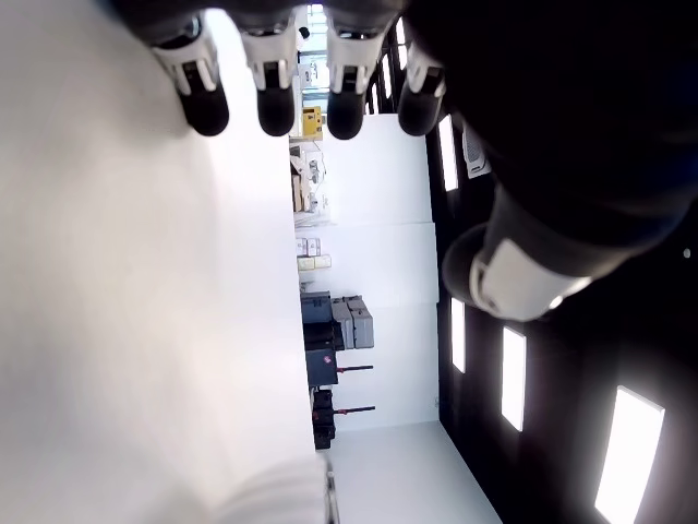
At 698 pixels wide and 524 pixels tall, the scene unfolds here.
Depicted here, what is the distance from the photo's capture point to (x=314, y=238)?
11.092ft

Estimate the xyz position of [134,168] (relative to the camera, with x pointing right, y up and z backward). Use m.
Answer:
(-0.040, 0.018, -0.078)

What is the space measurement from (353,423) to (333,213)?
66.47 inches

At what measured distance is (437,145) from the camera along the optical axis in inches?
134.11

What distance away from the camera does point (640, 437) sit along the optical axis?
139.8 centimetres

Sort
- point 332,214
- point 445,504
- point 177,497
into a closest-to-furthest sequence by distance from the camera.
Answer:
point 177,497 → point 445,504 → point 332,214

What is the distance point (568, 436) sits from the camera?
6.953 feet

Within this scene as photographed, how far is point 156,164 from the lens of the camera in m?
0.090

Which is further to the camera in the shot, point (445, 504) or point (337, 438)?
point (337, 438)

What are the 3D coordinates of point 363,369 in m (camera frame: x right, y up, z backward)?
(0.134, -0.831, -3.553)

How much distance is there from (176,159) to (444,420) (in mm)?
3869

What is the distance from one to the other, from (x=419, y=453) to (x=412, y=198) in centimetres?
196.5

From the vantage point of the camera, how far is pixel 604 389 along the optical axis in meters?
1.919

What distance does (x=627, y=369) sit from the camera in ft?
5.864

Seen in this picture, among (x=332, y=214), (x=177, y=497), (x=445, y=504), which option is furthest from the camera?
(x=332, y=214)

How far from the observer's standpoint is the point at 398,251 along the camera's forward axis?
3509mm

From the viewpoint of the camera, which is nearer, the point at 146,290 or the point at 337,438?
the point at 146,290

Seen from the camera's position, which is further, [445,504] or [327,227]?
[327,227]

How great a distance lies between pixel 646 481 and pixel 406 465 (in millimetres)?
2044

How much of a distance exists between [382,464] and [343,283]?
139.9 cm

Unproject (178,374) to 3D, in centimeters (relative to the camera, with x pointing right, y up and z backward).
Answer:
(-3.9, -2.5, -9.7)

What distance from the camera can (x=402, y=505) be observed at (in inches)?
104.27

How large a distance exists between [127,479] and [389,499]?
3083 millimetres
